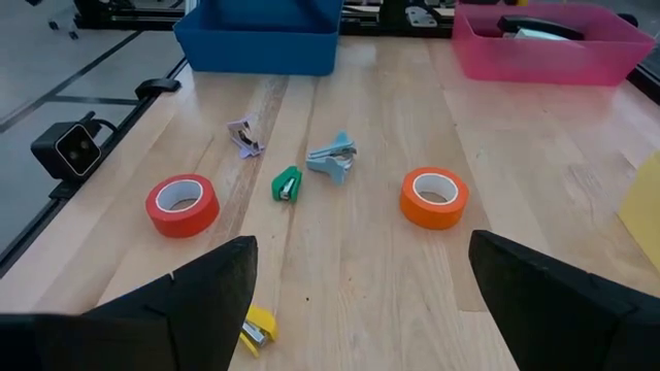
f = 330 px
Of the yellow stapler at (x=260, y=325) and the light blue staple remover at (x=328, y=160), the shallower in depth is the yellow stapler.
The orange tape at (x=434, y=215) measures 2.3 in across.
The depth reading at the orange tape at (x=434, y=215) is 11.8 in.
